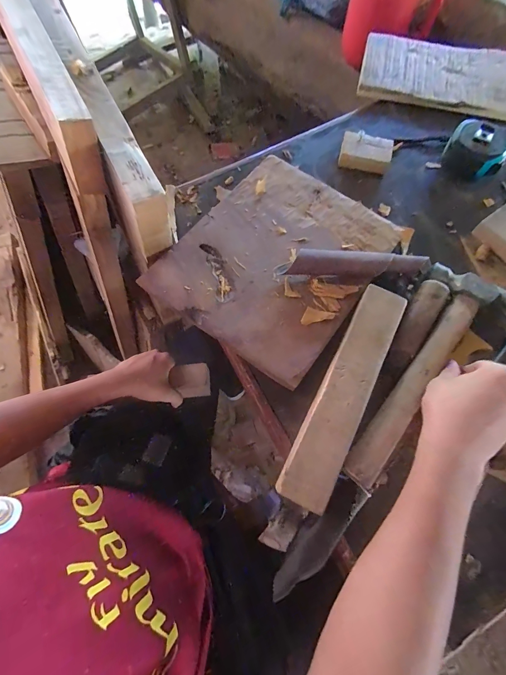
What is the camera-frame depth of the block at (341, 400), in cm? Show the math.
Edge pixels: (389, 292), (296, 504)
Physical size parallel to the image plane ≈ 23.8 cm
Size in the image = √((389 − 296)² + (504 − 292)²) = 232 px
Focal length ≈ 320 px
Depth = focal length × physical size ÷ size in the image = 320 × 23.8 ÷ 232 = 32.8 cm
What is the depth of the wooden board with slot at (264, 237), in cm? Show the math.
Edge pixels: (323, 182), (214, 337)
Physical size parallel to the image plane ≈ 23.6 cm
Size in the image = √((323 − 214)² + (337 − 182)²) = 189 px
Depth = focal length × physical size ÷ size in the image = 320 × 23.6 ÷ 189 = 40.0 cm
